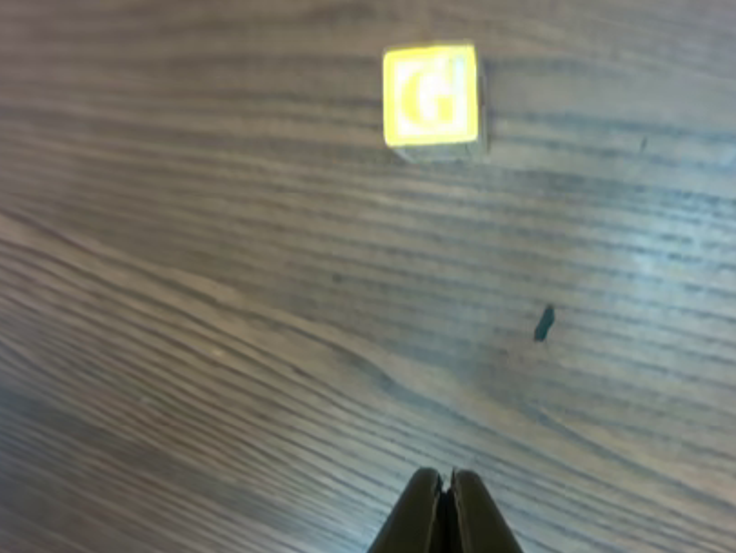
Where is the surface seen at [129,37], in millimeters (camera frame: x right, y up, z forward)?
(-95, 97, 253)

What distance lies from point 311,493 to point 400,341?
6.9 centimetres

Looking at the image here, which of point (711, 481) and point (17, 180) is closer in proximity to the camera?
point (711, 481)

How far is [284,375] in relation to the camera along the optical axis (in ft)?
0.76

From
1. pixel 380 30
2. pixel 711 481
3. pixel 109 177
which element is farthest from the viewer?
pixel 109 177

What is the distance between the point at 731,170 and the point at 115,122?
9.27 inches

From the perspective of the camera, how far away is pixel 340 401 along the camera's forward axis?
0.23 m

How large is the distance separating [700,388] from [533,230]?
0.256ft

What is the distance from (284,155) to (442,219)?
0.219 ft

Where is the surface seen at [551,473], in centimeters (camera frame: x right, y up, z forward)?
(6.5, -7.0, 20.1)

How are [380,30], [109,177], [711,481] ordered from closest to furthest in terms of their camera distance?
[711,481]
[380,30]
[109,177]

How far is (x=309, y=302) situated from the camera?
229 millimetres

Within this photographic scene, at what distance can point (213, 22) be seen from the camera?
0.24 m

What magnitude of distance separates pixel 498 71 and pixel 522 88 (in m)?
0.01

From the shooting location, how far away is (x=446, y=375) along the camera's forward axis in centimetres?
21.3

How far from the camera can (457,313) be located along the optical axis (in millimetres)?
211

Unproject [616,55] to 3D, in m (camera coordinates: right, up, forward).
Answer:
(0.086, 0.076, 0.194)

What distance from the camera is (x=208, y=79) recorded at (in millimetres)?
242

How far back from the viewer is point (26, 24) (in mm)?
268

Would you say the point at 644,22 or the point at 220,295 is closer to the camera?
the point at 644,22

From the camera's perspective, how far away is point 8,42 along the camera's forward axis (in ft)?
0.89

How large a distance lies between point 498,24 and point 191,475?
209 millimetres
